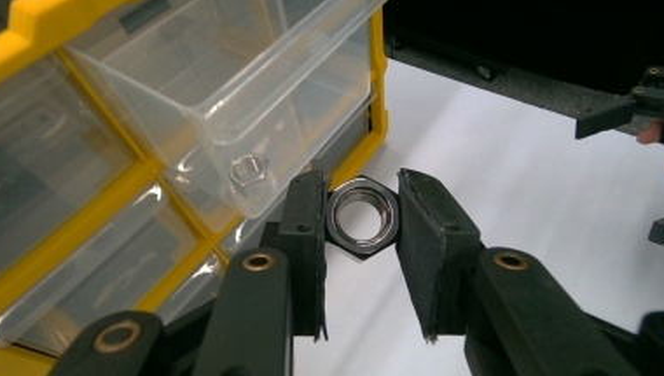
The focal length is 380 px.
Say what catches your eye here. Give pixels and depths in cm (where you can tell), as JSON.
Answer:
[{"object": "smaller nut", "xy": [247, 172], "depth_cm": 17.6}, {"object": "large hex nut", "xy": [362, 221], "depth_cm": 43.1}, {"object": "pulled-out clear drawer", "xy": [240, 76]}]

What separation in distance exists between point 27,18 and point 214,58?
85 mm

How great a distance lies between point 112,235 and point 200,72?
0.110m

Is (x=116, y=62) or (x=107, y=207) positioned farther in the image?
(x=107, y=207)

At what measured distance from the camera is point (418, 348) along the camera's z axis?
349mm

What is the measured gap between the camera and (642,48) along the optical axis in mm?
988

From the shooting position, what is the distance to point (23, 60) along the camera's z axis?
147 millimetres

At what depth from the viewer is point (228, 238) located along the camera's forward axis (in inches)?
12.51

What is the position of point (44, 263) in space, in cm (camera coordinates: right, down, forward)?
(-15.5, 4.0, 19.9)

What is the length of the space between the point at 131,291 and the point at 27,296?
2.91 inches

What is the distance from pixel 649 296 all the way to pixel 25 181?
1.571ft

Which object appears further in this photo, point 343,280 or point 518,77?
point 518,77

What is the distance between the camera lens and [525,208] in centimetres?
41.6

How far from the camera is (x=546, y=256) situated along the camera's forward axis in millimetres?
383

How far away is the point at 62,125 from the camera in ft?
0.593

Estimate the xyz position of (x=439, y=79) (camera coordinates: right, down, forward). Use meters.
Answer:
(0.155, -0.157, 0.548)

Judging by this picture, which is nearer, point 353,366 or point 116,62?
point 116,62

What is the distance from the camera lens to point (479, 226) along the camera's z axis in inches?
16.20
